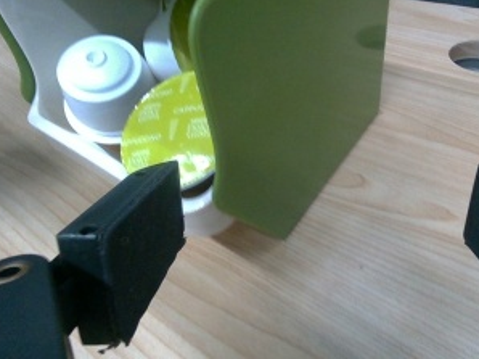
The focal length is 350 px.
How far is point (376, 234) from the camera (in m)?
0.18
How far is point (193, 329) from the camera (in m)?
0.16
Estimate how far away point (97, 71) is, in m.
0.15
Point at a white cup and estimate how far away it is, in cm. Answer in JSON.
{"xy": [105, 79], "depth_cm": 15.5}
